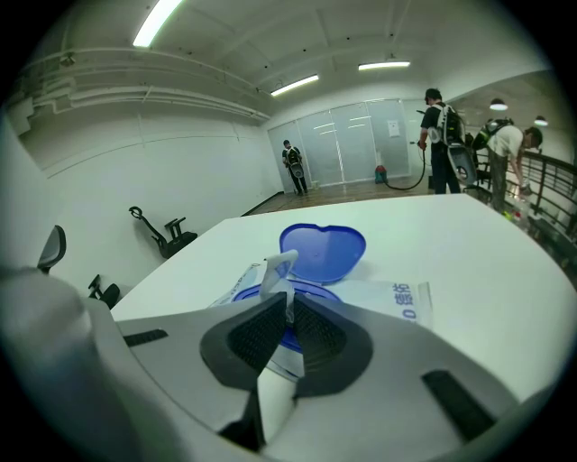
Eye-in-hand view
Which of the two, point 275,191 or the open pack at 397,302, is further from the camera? Point 275,191
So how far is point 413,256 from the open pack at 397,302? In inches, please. 4.0 in
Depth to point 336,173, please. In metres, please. 3.920 m
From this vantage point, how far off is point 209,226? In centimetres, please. 246.9 cm
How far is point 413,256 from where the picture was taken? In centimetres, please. 14.8 cm
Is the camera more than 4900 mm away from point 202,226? No
